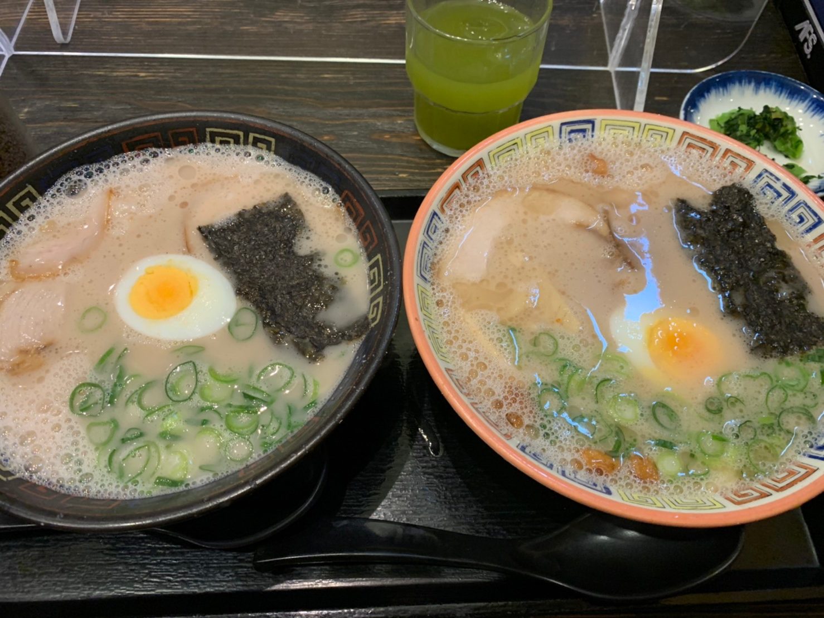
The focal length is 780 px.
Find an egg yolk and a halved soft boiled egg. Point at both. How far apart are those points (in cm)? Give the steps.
Egg yolk: at (683, 348), depth ~ 35.8 cm
Halved soft boiled egg: at (175, 298), depth ~ 35.8 cm
Gap across the image ~ 23.4 cm
Depth gap = 35.8 - 35.8 = 0.0 cm
Total distance = sqrt(gap across the image**2 + depth gap**2) = sqrt(23.4**2 + 0.0**2) = 23.4 cm
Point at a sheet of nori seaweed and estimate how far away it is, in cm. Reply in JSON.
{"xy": [279, 274], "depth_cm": 36.4}
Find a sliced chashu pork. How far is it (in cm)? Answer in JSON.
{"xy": [63, 244], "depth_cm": 36.6}
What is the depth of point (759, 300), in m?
0.364
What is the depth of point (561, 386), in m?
0.348
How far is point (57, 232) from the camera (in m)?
0.370
